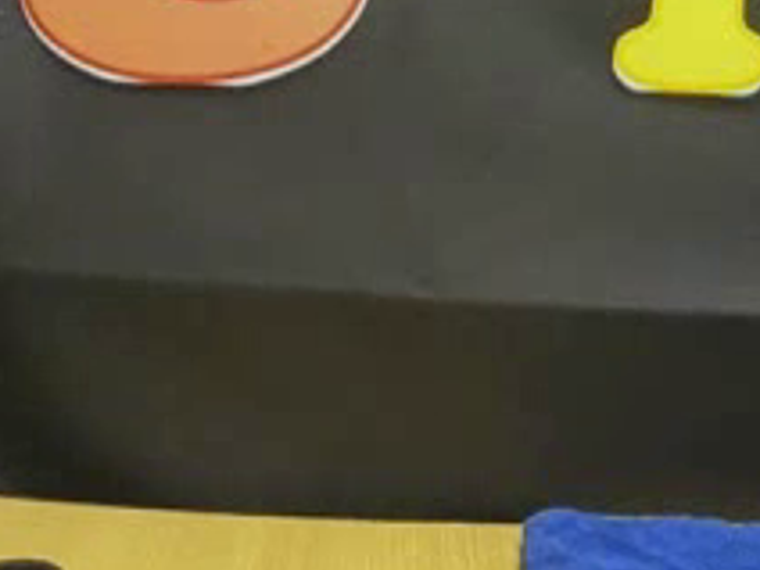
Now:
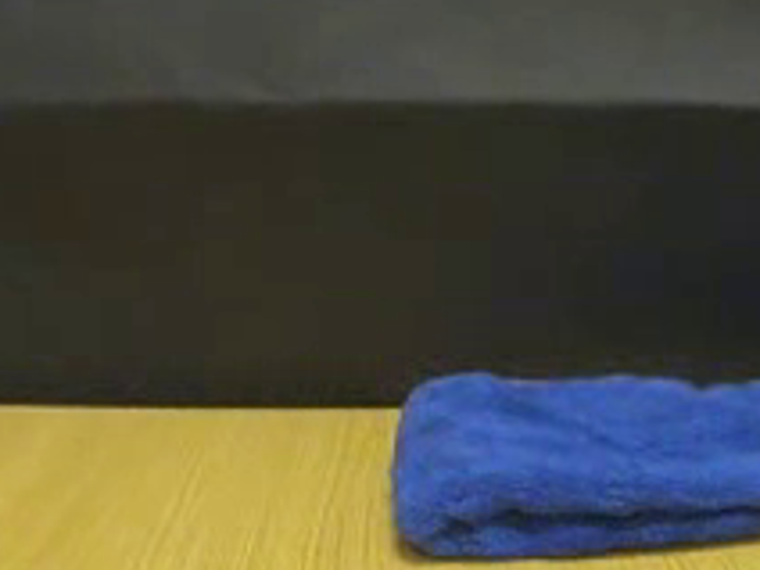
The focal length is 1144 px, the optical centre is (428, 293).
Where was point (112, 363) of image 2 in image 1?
[288, 483]
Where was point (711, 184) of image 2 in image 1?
[757, 369]
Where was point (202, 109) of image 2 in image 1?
[372, 295]
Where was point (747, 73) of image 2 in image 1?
out of view
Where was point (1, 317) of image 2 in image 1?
[197, 443]
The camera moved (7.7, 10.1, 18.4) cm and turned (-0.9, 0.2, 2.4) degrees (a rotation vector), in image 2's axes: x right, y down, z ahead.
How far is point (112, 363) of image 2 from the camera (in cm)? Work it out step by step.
Match in image 1: (288, 483)
Lens distortion: too large to triangulate
Depth ≈ 61.0 cm
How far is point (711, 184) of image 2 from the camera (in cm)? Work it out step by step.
Match in image 1: (757, 369)
Lens distortion: too large to triangulate
Depth ≈ 56.7 cm
